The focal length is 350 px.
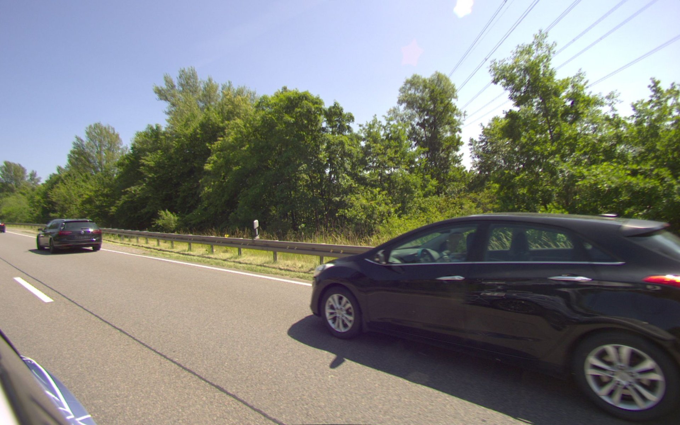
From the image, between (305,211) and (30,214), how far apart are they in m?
74.2

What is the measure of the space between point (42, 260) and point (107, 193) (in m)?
33.1

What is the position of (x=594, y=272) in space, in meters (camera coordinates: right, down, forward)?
(2.12, 0.49, 2.89)

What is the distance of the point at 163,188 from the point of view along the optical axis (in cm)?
3208

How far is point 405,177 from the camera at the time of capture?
64.0ft

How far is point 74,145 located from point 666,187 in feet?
278

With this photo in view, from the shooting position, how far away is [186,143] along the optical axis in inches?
1175

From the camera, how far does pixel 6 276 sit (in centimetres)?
934

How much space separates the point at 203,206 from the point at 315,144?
12.4m

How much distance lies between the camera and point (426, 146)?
2420 centimetres

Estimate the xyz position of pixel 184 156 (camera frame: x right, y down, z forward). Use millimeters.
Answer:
(-13013, -4610, 30667)

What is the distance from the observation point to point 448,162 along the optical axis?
2483cm

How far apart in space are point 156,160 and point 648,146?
33.4 metres

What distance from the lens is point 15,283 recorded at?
828cm

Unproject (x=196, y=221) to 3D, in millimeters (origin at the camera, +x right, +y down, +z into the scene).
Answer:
(-10669, 762, 27189)

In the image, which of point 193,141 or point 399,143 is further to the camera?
point 193,141

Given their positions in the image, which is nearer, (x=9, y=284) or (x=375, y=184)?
(x=9, y=284)

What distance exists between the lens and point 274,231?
1947cm

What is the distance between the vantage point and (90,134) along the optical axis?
68938 millimetres

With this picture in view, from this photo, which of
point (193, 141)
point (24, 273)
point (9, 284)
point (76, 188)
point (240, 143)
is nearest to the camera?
point (9, 284)

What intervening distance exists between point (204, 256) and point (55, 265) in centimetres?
457

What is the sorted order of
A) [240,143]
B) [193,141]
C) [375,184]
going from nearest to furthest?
[375,184] < [240,143] < [193,141]
